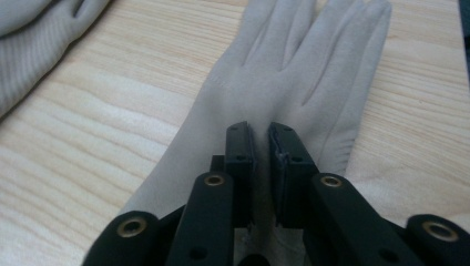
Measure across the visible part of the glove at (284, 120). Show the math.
True span ~ 7.1 cm
Edge pixels: (204, 84), (350, 150)
Apparent span = sqrt((350 - 204)**2 + (150 - 84)**2) = 160 px
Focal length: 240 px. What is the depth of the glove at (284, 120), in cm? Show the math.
Depth = focal length * true span / apparent span = 240 * 7.1 / 160 = 10.7 cm
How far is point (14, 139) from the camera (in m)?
0.12
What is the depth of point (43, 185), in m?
0.11
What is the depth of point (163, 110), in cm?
12.9
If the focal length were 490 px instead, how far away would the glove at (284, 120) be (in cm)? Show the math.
Depth = focal length * true span / apparent span = 490 * 7.1 / 160 = 21.7 cm
